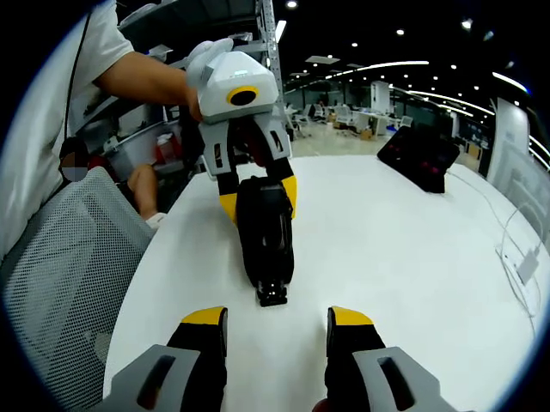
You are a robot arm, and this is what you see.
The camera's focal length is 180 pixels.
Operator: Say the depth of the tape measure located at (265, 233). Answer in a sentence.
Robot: The camera is 152 millimetres from the tape measure located at (265, 233).
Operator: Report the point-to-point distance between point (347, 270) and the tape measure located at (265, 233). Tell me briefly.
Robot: Roughly 97 millimetres.
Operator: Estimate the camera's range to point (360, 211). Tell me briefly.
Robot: About 255 millimetres from the camera.
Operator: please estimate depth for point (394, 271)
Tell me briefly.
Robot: 162 millimetres.
